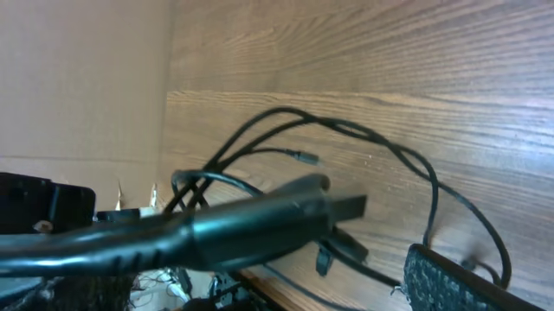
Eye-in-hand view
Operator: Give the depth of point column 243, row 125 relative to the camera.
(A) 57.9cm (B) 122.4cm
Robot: (A) 57.9cm
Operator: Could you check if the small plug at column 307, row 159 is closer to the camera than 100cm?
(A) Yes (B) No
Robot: (A) Yes
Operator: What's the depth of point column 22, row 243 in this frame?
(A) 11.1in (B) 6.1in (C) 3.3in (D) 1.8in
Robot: (C) 3.3in
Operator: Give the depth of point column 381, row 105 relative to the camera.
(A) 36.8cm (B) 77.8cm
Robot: (A) 36.8cm
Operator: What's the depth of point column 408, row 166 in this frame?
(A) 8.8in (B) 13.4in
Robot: (B) 13.4in
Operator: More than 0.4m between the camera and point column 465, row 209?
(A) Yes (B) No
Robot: (B) No
